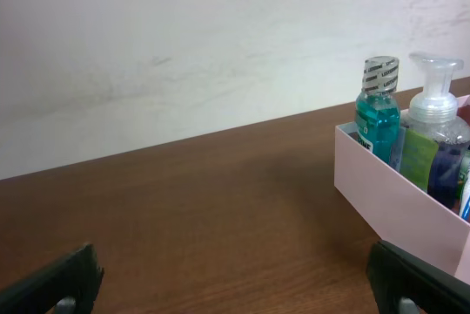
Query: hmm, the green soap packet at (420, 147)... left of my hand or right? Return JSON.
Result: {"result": "right"}
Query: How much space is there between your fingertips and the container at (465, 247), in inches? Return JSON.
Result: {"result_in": 7.6}
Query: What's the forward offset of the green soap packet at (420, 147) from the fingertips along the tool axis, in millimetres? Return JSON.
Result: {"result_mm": 207}
